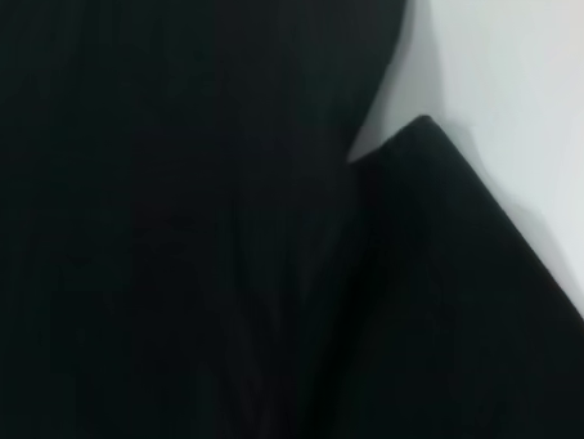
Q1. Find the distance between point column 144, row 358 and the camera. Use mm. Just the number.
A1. 295

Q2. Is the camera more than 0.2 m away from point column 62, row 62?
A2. yes

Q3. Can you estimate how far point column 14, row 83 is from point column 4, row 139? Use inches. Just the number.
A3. 1.1

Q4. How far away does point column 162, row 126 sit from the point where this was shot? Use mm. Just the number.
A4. 321

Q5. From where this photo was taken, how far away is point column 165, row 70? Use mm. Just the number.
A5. 327

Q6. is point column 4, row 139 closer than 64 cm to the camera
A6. yes

